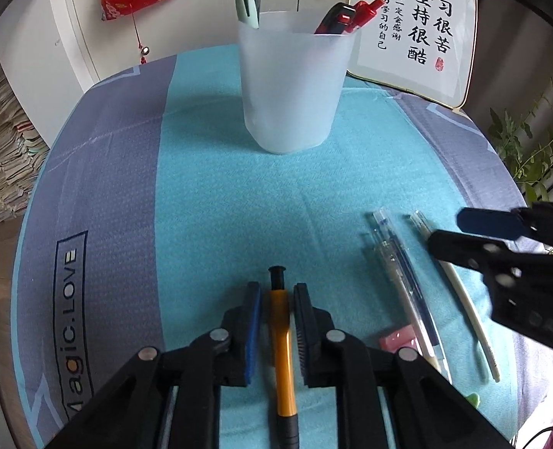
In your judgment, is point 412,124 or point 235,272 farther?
point 412,124

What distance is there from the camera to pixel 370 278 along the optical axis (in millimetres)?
132

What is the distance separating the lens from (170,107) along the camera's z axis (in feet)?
0.669

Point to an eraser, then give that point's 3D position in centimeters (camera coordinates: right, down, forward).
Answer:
(397, 339), at (6.1, 5.8, 9.8)

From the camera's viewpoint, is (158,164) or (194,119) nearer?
(158,164)

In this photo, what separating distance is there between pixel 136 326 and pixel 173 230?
0.217 ft

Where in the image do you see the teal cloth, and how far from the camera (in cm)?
[210,211], 15.0 cm

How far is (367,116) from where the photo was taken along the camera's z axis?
0.205 m

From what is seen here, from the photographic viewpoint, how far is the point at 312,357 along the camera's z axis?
0.069m

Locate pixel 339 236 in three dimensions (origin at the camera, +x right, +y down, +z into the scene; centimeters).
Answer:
(3.9, 0.7, 14.5)

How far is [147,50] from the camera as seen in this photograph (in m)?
0.318

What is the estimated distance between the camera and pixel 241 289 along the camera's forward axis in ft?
0.419

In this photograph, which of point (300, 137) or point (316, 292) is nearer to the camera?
point (316, 292)

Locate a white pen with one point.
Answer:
[468,307]

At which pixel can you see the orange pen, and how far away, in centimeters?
(284, 361), 10.4 centimeters

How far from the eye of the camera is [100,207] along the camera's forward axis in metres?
0.149

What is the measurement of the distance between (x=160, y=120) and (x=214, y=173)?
9.8 cm

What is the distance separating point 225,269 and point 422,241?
5.32 inches

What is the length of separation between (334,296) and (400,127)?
183 millimetres

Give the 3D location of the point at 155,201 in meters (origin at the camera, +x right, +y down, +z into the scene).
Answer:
(-0.086, -0.017, 0.152)

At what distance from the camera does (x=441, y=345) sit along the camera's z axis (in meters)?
0.110
